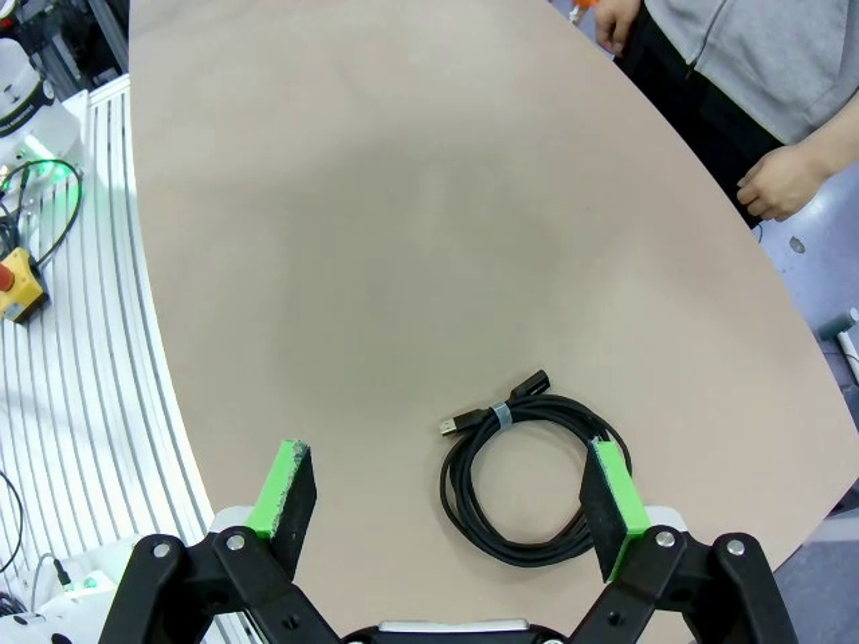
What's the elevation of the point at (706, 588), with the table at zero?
It's 28 centimeters up.
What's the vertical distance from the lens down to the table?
It's 38 centimeters up.
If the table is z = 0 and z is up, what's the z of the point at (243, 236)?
Its height is 0 centimeters.
